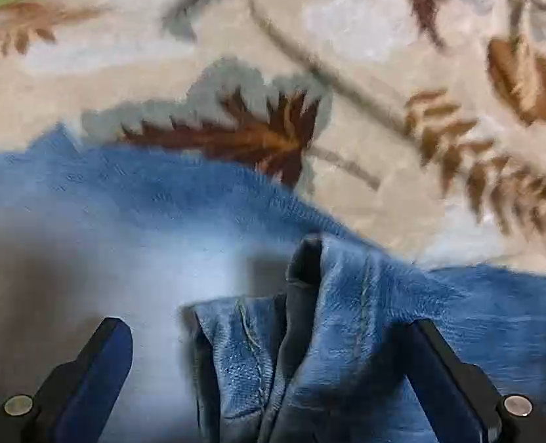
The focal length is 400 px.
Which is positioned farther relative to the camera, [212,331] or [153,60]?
[153,60]

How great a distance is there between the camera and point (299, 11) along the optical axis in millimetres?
278

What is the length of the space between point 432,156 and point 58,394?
223mm

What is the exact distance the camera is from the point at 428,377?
9.4cm

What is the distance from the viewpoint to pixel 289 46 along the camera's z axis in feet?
0.83

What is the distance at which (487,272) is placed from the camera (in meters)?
0.15

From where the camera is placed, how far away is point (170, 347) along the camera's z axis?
0.393ft

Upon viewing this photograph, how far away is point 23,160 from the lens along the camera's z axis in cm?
11.7

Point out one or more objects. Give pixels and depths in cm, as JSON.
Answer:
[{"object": "leaf-patterned bedspread", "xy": [397, 47], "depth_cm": 28.2}]

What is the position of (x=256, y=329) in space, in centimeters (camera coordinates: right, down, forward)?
(-0.5, 3.4, 12.3)

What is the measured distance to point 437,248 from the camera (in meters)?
0.20

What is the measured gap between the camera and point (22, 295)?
106mm

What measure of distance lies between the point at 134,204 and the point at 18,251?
4.2 centimetres

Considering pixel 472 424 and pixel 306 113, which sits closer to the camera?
pixel 472 424

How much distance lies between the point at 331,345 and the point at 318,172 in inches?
4.41

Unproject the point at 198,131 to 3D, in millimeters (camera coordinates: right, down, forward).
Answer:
(-39, -47, 205)

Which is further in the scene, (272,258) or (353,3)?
(353,3)

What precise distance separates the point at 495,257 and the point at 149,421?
192 mm
